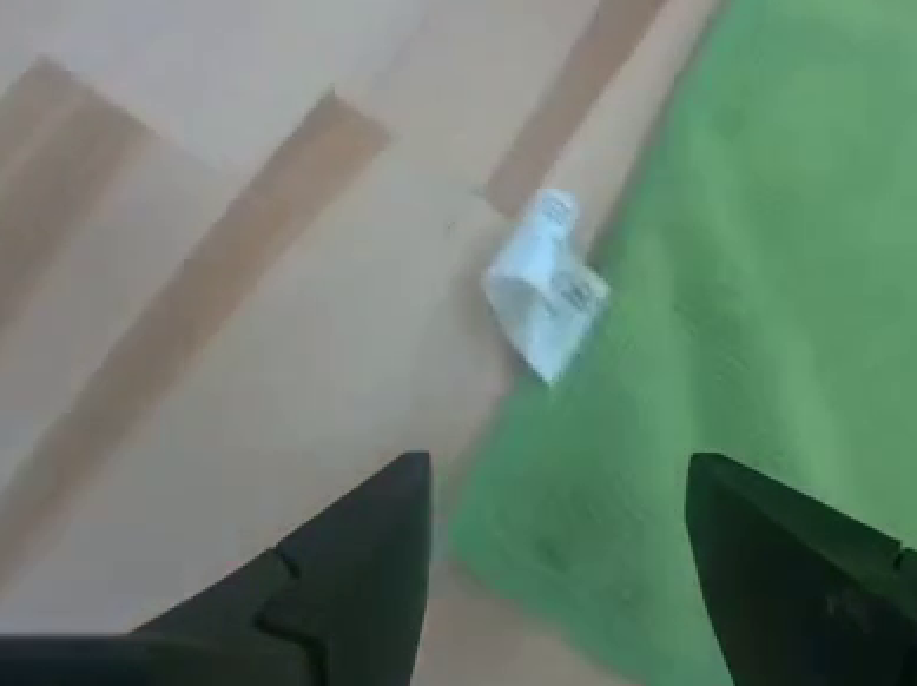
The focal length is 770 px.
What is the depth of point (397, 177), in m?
0.144
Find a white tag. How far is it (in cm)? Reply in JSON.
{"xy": [545, 293], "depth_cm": 14.6}
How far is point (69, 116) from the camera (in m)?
0.134
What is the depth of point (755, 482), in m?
0.094
